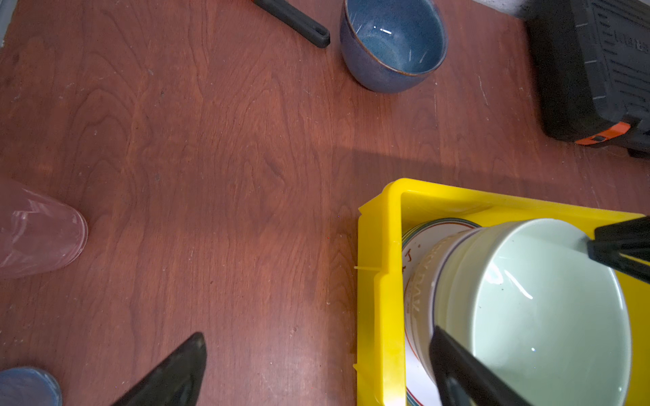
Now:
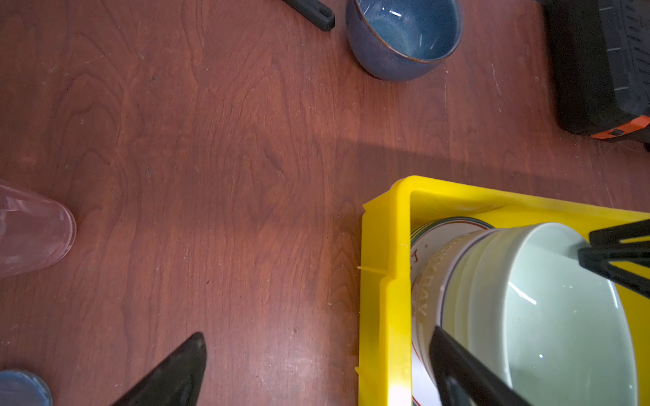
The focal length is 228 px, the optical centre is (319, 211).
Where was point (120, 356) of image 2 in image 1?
[127, 354]
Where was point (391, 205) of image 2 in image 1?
[384, 206]
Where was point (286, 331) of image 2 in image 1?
[286, 329]
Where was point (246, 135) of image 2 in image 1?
[247, 144]
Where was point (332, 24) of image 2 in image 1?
[327, 42]
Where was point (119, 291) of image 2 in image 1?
[127, 291]
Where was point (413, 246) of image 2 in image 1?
[407, 245]
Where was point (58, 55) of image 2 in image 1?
[74, 73]
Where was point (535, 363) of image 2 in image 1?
[524, 356]
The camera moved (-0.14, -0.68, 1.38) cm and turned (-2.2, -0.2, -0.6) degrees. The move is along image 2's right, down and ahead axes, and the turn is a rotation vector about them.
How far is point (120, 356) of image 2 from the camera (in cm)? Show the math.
Match in image 1: (127, 354)
Lens distortion: small, but non-square pixels can throw off triangulation
Estimated depth ≈ 20.0 cm
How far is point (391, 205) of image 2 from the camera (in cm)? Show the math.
Match in image 1: (384, 206)
Lens distortion: small
With the camera's turn undone = (384, 206) rotated by (2.2, 0.2, 0.6) degrees = (385, 198)
Parallax in y = 198 − 205 = -7 px, too small to triangulate
Estimated depth ≈ 18.2 cm
